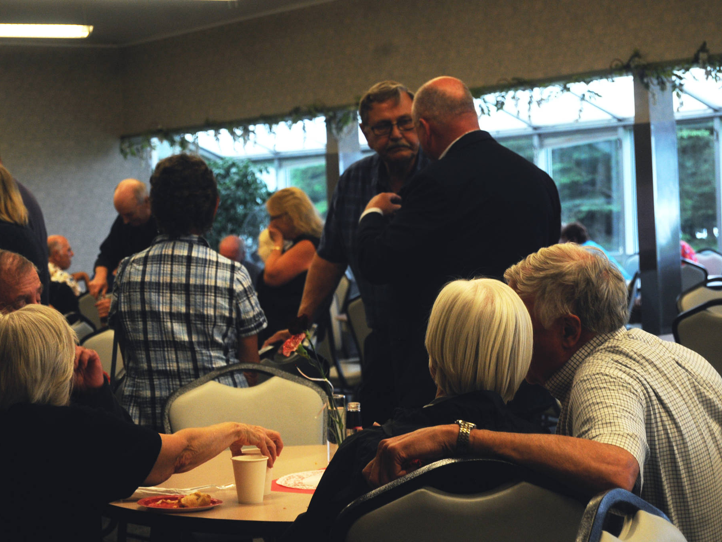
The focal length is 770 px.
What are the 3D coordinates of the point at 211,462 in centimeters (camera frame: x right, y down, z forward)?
(-43, 56, 222)

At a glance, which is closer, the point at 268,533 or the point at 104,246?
the point at 268,533

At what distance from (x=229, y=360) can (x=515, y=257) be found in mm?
1107

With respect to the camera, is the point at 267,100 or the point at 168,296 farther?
the point at 267,100

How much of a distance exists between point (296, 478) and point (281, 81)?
6.91 m

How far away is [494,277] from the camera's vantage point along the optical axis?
2.33 meters

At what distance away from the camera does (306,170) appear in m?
14.2

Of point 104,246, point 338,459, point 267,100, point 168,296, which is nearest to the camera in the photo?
point 338,459

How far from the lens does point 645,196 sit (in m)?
6.68

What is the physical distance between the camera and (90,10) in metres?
8.04

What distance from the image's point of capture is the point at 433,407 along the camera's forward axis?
4.63 ft

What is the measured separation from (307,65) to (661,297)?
424cm

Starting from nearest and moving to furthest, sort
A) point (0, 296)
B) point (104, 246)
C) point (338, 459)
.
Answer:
1. point (338, 459)
2. point (0, 296)
3. point (104, 246)

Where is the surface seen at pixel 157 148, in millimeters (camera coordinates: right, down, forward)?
(-2616, -1572, 9883)

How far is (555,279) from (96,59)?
29.9 ft

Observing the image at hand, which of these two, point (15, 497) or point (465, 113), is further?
point (465, 113)

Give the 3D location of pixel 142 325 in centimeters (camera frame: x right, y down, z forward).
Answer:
(-75, 19, 265)

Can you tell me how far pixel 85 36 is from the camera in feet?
23.5

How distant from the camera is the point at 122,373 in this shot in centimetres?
340

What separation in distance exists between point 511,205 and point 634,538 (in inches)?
56.0

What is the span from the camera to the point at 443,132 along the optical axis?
2.57 meters

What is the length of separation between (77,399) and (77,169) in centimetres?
799

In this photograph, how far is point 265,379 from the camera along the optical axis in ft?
9.05
